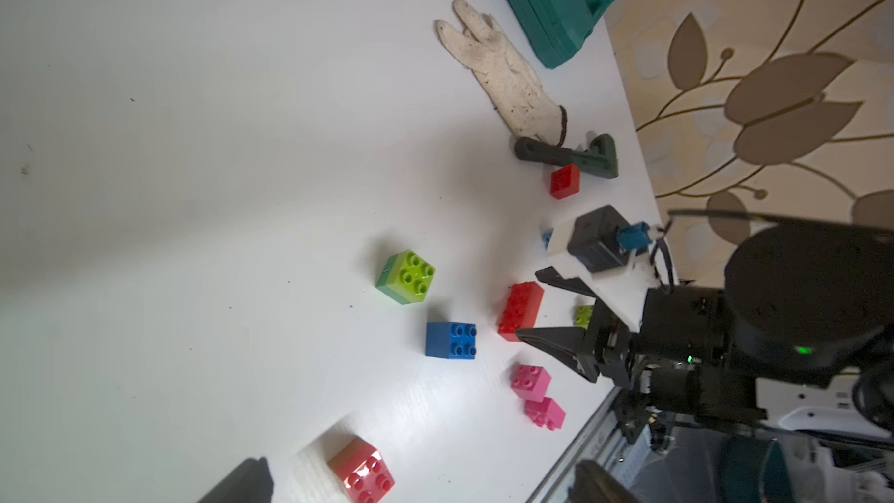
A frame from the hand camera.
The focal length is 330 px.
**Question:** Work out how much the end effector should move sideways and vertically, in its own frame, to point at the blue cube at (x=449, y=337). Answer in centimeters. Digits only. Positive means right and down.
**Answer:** (2.7, 8.1)

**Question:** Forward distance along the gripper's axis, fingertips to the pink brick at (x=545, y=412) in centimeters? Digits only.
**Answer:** 20.7

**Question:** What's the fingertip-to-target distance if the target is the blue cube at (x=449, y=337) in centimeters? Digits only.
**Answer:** 20.2

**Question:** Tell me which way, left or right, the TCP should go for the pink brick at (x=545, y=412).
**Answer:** right

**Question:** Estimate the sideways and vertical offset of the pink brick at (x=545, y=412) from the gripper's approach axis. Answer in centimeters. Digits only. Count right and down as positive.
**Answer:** (14.0, 19.2)

